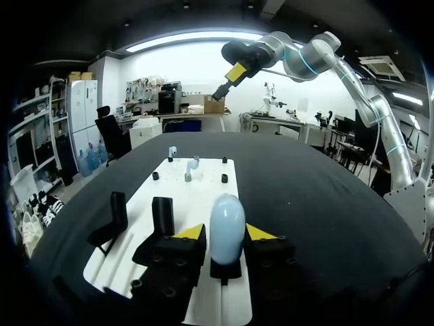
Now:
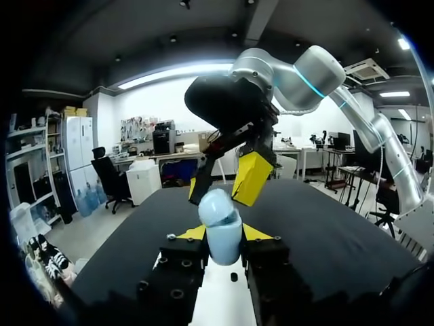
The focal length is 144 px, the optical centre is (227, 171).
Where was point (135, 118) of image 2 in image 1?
[142, 79]
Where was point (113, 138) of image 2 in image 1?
[118, 99]
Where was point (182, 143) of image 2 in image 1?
[187, 104]
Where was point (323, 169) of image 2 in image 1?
[324, 149]
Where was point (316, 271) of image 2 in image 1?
[303, 193]
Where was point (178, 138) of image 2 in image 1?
[183, 99]
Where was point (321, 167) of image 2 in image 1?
[323, 146]
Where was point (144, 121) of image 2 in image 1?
[151, 82]
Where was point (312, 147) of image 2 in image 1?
[316, 124]
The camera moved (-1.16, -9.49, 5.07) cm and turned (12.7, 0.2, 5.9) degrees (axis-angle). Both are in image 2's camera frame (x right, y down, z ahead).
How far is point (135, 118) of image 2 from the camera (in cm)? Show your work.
In image 1: (142, 79)
Lens distortion: too large to triangulate
Depth by eye ≈ 275.8 cm
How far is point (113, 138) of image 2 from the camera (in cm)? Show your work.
In image 1: (118, 99)
Lens distortion: too large to triangulate
Depth by eye ≈ 282.4 cm
